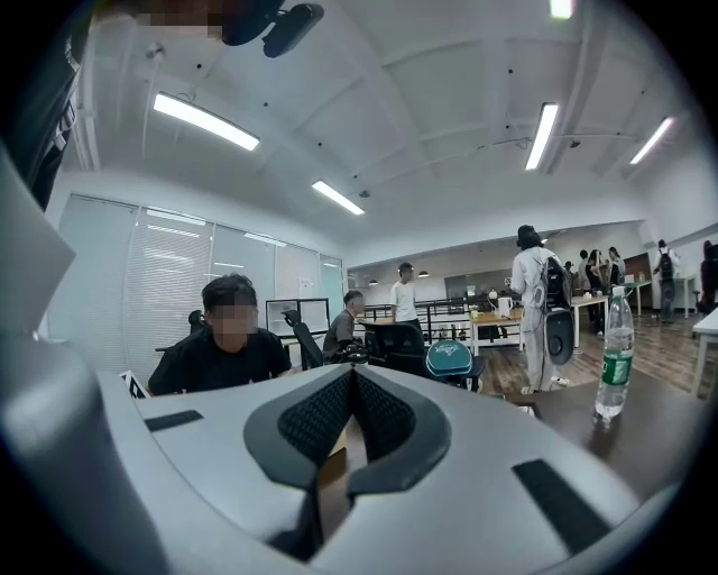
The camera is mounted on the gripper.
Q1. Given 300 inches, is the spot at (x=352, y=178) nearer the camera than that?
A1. Yes

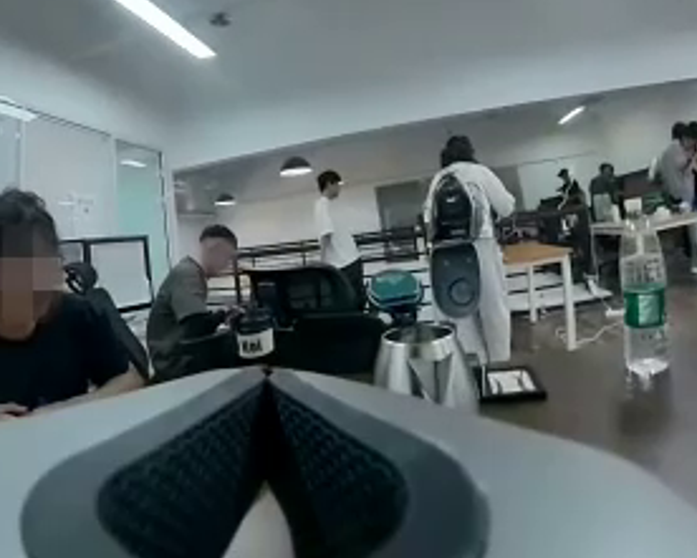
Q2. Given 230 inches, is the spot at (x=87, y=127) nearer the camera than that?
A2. Yes

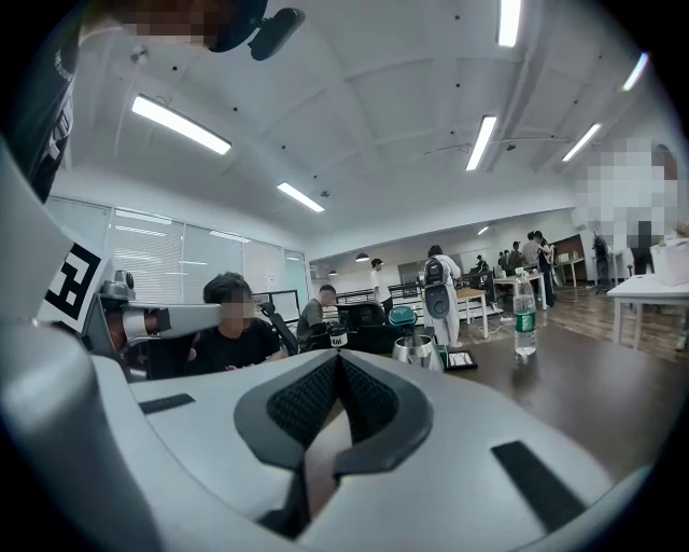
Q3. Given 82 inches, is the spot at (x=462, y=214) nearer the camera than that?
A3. No

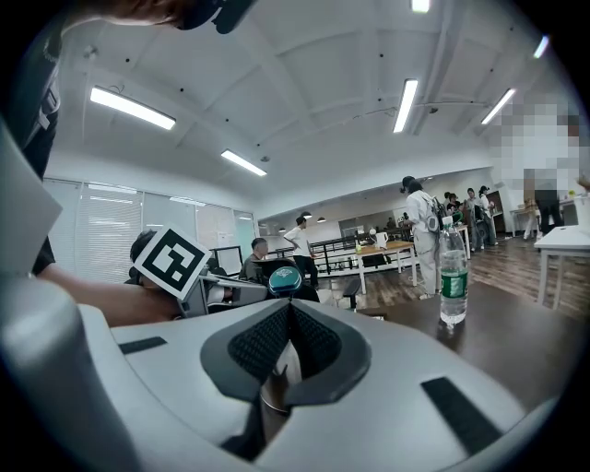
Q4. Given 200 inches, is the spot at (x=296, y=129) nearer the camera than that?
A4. Yes

